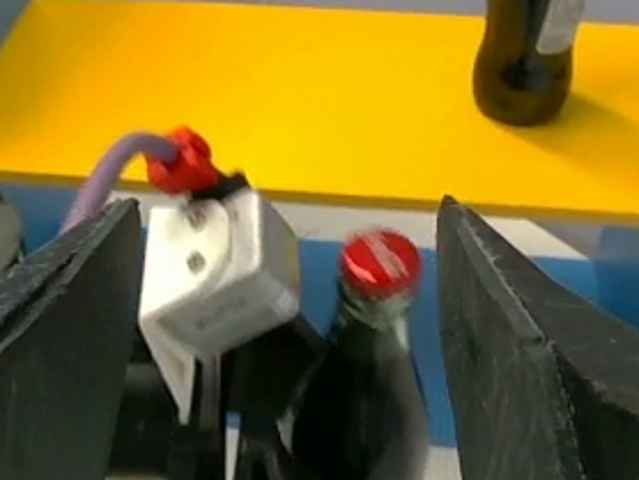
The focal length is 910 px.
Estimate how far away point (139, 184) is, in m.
0.551
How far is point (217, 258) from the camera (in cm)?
28.1
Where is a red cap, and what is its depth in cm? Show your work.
Location: (378, 260)
Endpoints: (341, 265), (419, 265)
Size in pixels = 419 - 341 = 78 px
True size: about 2.6 cm
Distance = focal length * true size / size in pixels = 910 * 2.6 / 78 = 30.3 cm
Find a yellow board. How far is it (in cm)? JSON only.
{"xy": [332, 104], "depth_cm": 61.1}
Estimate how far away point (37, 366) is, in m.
0.096
